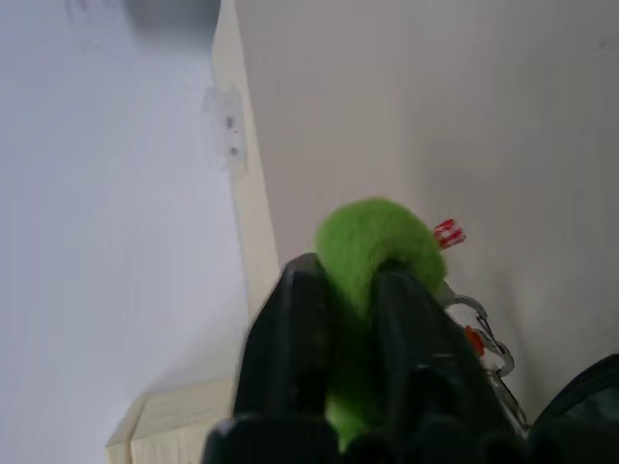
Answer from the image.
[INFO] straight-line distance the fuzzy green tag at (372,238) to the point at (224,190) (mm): 661
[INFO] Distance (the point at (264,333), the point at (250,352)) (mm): 4
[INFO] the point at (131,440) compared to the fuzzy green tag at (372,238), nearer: fuzzy green tag at (372,238)
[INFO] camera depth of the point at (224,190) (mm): 714
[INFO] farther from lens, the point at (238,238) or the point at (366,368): point at (238,238)
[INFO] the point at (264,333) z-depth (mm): 68
